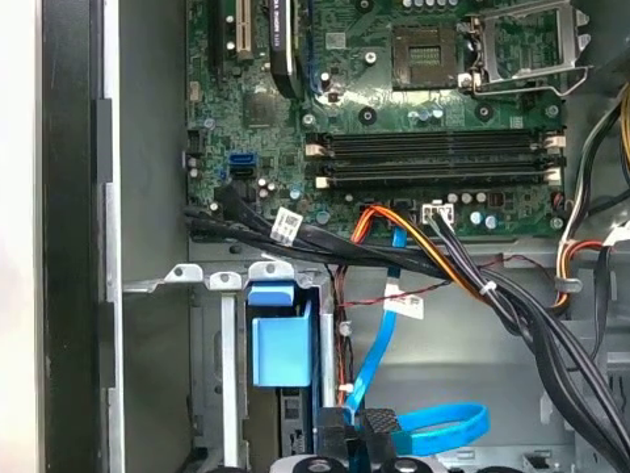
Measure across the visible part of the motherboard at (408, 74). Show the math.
True size ~ 23.4 cm
Edge pixels: (187, 74), (555, 74)
Apparent size = 555 - 187 = 368 px
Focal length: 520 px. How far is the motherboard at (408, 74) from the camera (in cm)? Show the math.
Distance from the camera = focal length * true size / apparent size = 520 * 23.4 / 368 = 33.1 cm
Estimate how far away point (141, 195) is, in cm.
25.7
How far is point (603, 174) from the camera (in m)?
0.336
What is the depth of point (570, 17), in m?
0.309
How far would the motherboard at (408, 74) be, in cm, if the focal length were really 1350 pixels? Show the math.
Distance from the camera = focal length * true size / apparent size = 1350 * 23.4 / 368 = 85.8 cm
